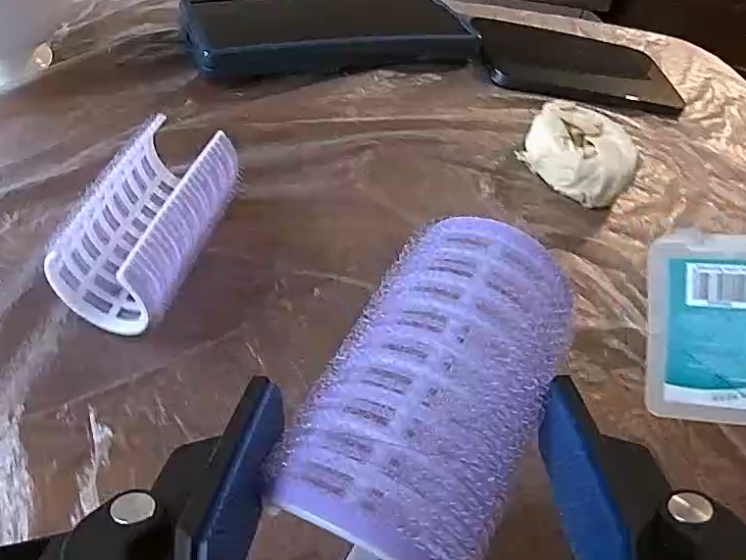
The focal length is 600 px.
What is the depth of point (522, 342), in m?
0.102
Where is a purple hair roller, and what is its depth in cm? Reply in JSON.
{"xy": [426, 396], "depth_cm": 9.0}
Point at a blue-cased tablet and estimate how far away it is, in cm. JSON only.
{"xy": [323, 31], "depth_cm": 28.1}
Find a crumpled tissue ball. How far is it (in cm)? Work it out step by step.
Pixel: (580, 154)
Edges: (530, 126), (634, 178)
Size in the image = √((634 − 530)² + (178 − 126)²) = 116 px
Physical size ≈ 5.3 cm
Distance from the camera = focal length × physical size ÷ size in the image = 600 × 5.3 ÷ 116 = 27.4 cm
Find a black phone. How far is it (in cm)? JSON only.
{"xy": [572, 75], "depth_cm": 33.4}
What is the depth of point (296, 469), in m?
0.085
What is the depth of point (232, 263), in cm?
20.0
